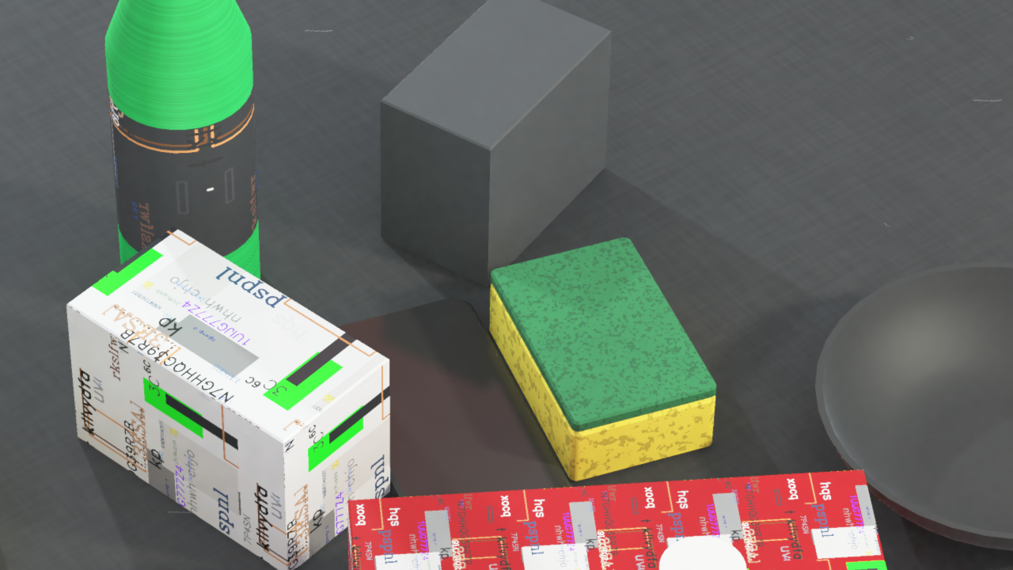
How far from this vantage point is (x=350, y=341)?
4.906 ft

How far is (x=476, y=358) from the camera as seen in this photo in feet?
5.213

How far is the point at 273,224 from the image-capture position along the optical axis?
166.0 cm

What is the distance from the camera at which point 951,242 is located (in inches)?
65.33

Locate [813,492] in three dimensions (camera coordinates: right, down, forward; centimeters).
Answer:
(12.0, 8.1, 145.5)

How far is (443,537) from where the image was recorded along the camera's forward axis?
1.434 meters

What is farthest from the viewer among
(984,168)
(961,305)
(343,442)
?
(984,168)

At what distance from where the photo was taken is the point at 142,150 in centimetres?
154.3

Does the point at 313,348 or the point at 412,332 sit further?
the point at 412,332

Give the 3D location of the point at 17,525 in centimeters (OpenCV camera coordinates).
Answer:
(-19.9, 9.8, 152.5)

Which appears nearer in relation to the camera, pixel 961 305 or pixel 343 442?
pixel 343 442

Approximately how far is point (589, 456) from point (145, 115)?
9.03 inches

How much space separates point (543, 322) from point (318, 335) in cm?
11.3

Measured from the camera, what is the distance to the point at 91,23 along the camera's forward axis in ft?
5.774

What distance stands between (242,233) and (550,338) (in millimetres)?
140

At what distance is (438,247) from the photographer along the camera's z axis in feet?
5.364

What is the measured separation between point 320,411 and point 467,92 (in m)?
0.198
